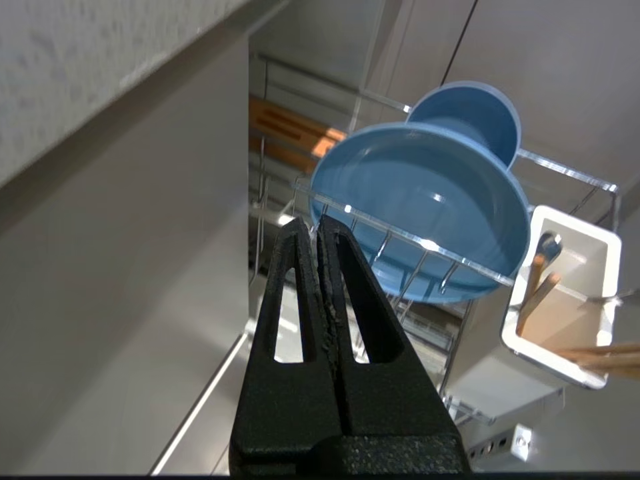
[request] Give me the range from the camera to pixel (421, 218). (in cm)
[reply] ~43.3 centimetres
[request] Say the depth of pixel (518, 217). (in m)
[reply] ~0.384 metres
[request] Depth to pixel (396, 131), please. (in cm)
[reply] ~39.2 centimetres
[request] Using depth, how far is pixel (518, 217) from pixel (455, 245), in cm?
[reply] ~6.5 centimetres
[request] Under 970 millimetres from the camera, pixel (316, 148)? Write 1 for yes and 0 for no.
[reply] 1
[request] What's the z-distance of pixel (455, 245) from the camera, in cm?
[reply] ~43.0 centimetres
